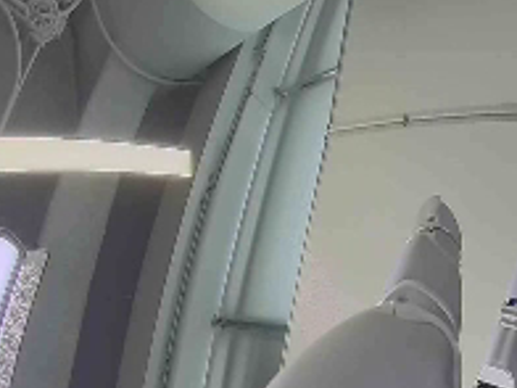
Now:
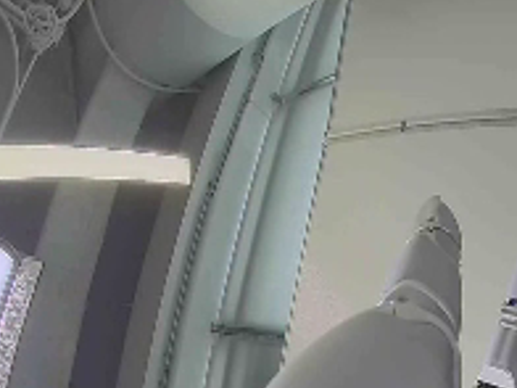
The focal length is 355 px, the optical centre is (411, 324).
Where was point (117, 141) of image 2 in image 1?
[119, 133]
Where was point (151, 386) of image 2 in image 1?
[152, 379]
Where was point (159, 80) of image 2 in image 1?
[161, 73]
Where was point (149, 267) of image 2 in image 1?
[150, 260]
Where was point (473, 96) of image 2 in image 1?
[475, 91]
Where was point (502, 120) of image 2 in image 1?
[504, 115]
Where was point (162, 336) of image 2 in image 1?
[163, 329]
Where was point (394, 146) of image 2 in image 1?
[396, 140]
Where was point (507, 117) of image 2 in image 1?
[509, 112]
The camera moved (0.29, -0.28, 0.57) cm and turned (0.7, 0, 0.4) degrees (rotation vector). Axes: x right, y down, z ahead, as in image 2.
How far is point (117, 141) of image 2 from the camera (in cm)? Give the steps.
Match in image 1: (119, 133)
Lens distortion: too large to triangulate
Estimated depth ≈ 141.3 cm
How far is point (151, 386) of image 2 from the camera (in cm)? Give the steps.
Match in image 1: (152, 379)
Lens distortion: too large to triangulate
Estimated depth ≈ 153.1 cm
